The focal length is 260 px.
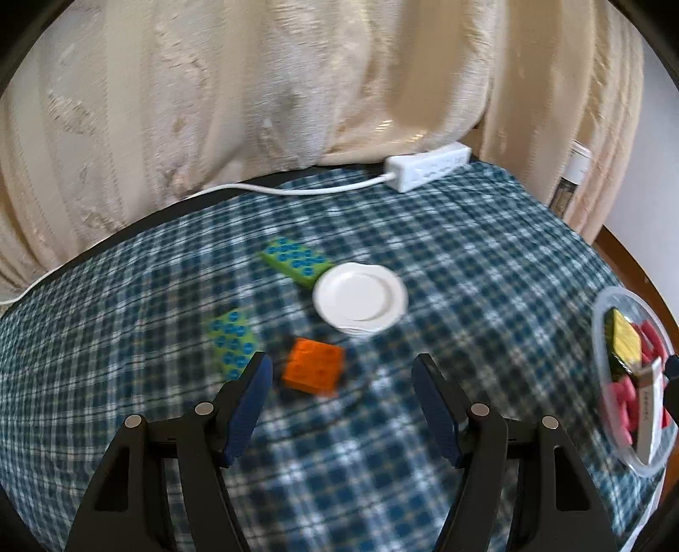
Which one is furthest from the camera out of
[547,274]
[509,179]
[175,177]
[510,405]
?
[509,179]

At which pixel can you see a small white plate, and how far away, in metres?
(361, 299), 0.192 metres

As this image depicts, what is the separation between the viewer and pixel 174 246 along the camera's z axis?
0.27 m

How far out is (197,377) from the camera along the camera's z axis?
170 mm

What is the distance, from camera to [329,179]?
350mm

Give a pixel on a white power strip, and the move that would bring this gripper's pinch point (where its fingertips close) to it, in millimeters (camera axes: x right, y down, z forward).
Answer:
(429, 166), offset (126, -207, 197)

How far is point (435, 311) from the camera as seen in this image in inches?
8.11

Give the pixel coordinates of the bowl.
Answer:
(598, 322)

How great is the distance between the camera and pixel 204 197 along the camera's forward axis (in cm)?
33.3

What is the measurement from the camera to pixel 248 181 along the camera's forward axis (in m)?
0.35

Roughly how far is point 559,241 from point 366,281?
0.984 ft

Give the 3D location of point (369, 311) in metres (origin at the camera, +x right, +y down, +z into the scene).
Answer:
(0.021, 0.017, 0.185)

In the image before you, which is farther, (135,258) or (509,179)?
(509,179)

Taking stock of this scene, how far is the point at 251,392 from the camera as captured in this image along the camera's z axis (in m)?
0.09

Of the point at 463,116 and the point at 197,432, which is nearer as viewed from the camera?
the point at 197,432

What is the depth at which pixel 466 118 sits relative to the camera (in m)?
0.26

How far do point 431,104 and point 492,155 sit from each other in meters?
0.28

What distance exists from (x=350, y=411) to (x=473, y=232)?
240mm

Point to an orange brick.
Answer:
(314, 366)

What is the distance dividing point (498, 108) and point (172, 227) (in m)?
0.62

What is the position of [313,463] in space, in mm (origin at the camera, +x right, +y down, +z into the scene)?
(-17, 108, 134)
